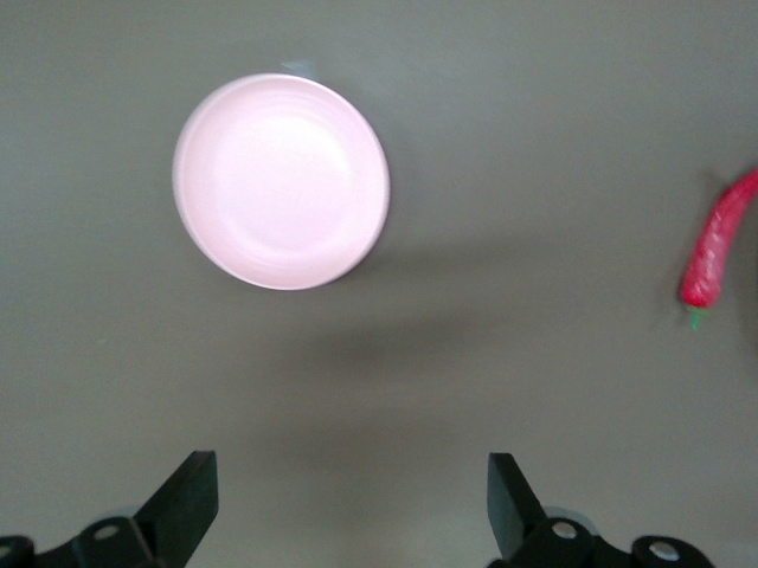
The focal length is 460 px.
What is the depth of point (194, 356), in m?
0.503
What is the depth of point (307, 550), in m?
0.573
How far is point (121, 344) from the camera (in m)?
0.500
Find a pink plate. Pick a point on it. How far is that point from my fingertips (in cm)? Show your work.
Where the fingertips would meet: at (353, 462), depth ≈ 16.4 cm
Pink plate: at (282, 180), depth ≈ 44.5 cm
Ahead = object depth - fingertip depth = 44.5 - 16.4 = 28.1 cm
Right of the fingertips ≈ -8.7 cm
Down from the fingertips ≈ -16.8 cm
Distance = √(ahead² + right² + down²) = √(28.1² + (-8.7)² + (-16.8)²) = 33.9 cm
